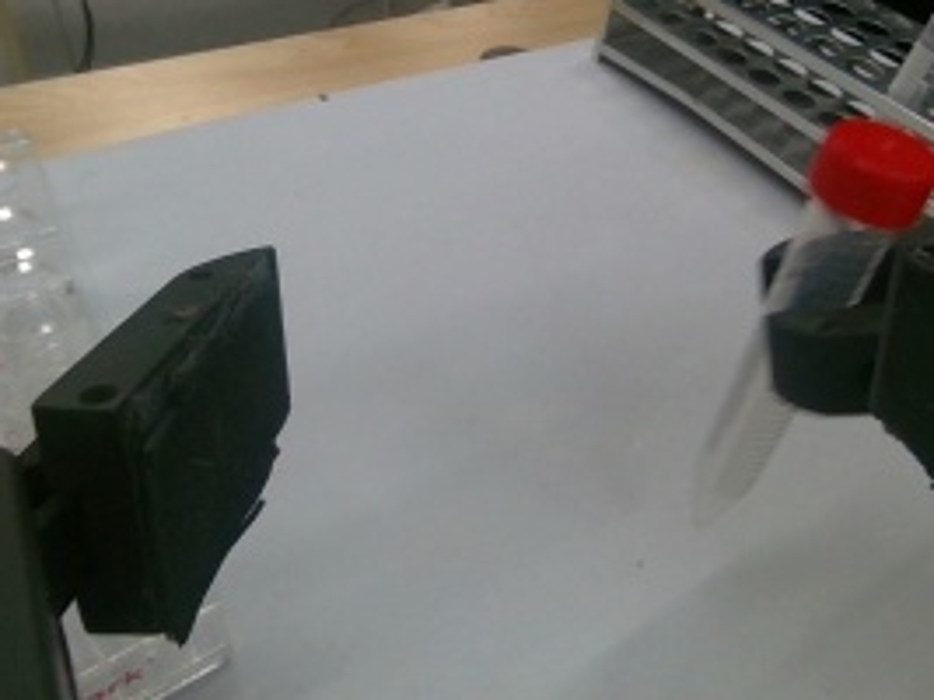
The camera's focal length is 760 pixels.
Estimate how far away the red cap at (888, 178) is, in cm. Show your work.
Actual size ~ 2.0 cm
Edge pixels: (819, 149), (928, 196)
Size in the image = sqrt((928 - 819)**2 + (196 - 149)**2) = 119 px
Depth = focal length * actual size / size in the image = 760 * 2.0 / 119 = 12.8 cm
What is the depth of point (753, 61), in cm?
41.7
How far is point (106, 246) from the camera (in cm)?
30.3
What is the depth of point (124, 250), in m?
0.304
